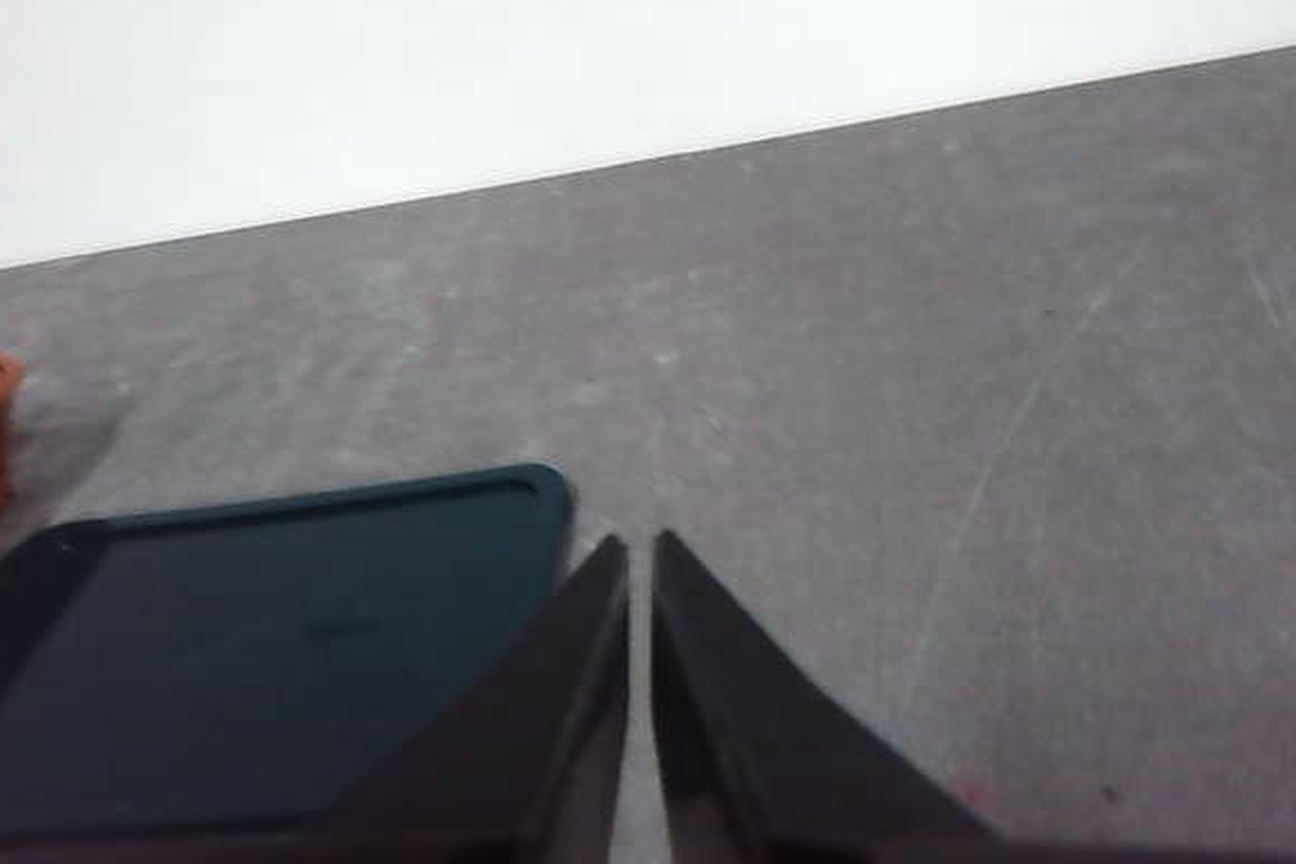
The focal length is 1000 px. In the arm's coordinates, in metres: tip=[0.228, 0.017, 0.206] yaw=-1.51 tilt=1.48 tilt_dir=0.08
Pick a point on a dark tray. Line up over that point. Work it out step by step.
Dark tray: at (240, 650)
Going straight down, the gripper lands: below the picture
Error right in the picture: about -0.197 m
Error up in the picture: about 0.197 m
Picture right, in the arm's axes = (cos(yaw), sin(yaw)) = (cos(-1.51), sin(-1.51)) = (0.061, -0.998)
Picture up, in the arm's axes = (-sin(yaw), cos(yaw)) = (0.998, 0.061)
Move = error right * picture right + error up * picture up = -0.197 * (0.061, -0.998) + 0.197 * (0.998, 0.061) = (0.185, 0.209) m
New position = tip + move = (0.228, 0.017) + (0.185, 0.209) = (0.413, 0.226) m
Distance to move = sqrt(0.185^2 + 0.209^2) = 0.279 m
Lined up before the move (within 0.02 m)? 0.279 >= 0.02, so no
